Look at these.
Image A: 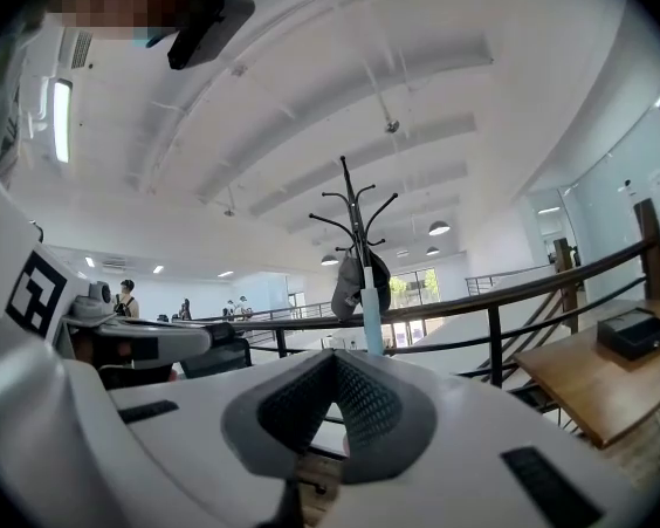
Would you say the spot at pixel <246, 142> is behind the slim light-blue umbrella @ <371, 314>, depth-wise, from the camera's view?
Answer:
Yes.
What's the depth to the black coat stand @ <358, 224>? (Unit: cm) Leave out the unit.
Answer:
77
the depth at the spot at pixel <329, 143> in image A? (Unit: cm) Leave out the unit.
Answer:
295
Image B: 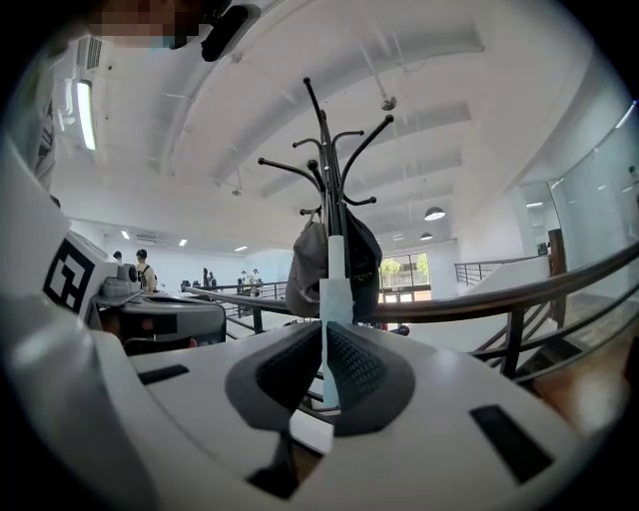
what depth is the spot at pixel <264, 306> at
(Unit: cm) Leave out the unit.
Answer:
100
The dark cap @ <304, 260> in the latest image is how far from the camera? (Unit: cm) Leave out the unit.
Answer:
37
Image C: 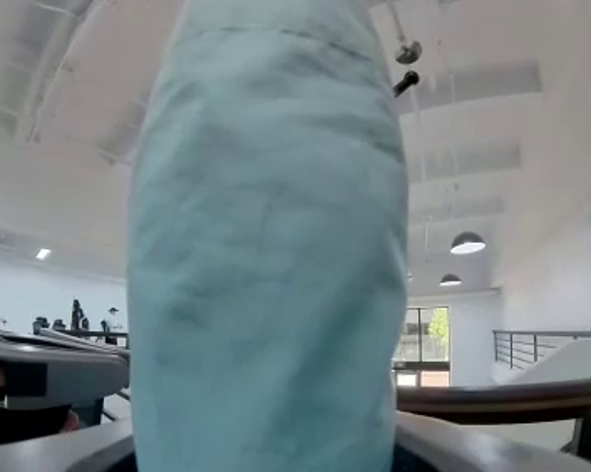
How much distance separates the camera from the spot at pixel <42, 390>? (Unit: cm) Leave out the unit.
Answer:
8
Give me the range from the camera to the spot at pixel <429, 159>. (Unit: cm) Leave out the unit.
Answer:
373
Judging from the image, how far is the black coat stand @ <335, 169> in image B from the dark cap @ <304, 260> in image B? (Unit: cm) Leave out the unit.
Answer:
27
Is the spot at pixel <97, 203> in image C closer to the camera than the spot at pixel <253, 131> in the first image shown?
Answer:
No.
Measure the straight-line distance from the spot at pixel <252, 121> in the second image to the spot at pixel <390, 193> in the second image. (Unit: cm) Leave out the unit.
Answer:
412
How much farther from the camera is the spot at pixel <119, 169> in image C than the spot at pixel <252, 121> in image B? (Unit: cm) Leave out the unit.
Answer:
164
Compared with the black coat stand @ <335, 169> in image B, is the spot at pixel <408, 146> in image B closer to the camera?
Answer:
No.
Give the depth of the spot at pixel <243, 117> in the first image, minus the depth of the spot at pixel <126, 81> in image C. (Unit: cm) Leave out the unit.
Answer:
-40
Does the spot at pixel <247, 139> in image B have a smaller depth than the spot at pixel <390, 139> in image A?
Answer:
Yes.
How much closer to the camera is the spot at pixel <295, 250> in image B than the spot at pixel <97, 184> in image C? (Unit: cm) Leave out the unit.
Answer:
339
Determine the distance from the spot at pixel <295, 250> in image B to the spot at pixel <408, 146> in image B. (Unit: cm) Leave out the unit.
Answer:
380
